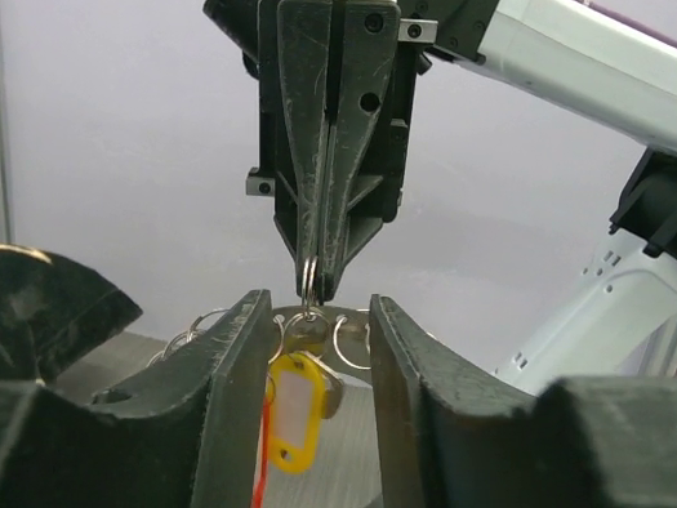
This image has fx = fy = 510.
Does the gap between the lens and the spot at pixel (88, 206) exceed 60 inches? no
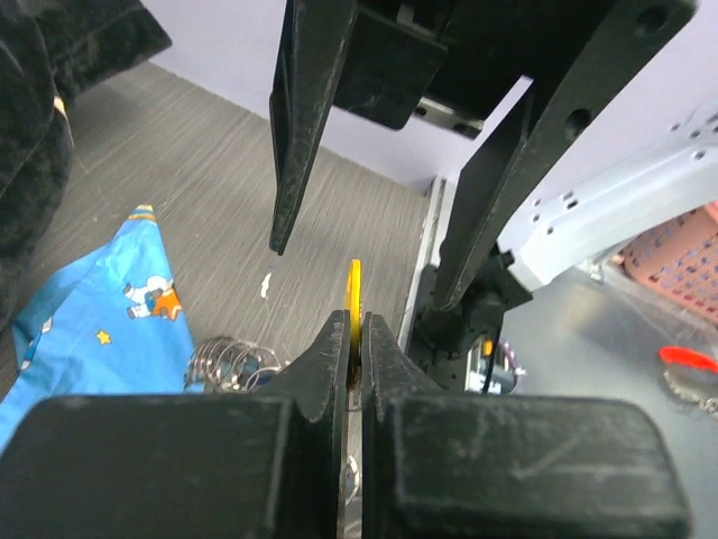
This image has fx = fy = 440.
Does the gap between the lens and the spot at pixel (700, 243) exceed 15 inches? yes
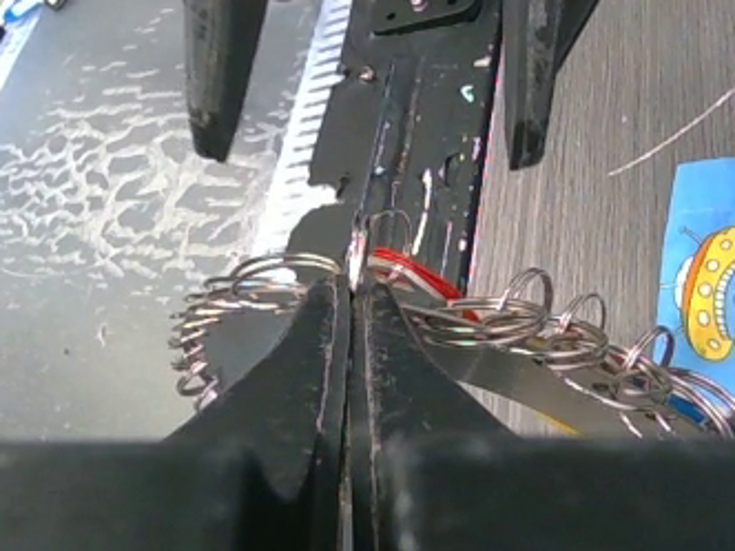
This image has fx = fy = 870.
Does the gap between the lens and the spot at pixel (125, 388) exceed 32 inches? no
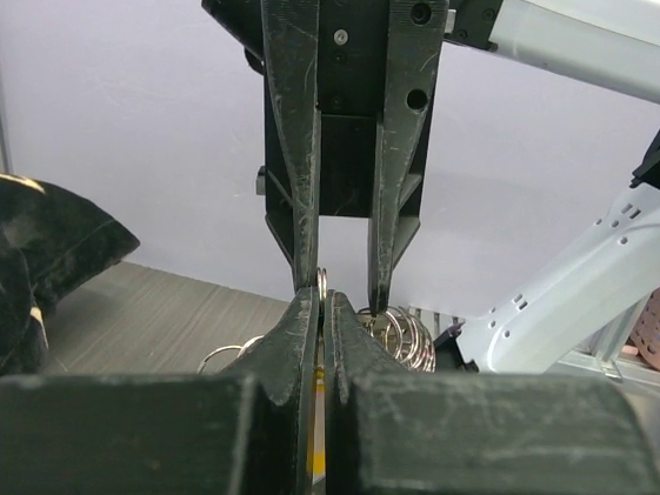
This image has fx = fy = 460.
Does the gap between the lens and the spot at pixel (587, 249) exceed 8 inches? yes
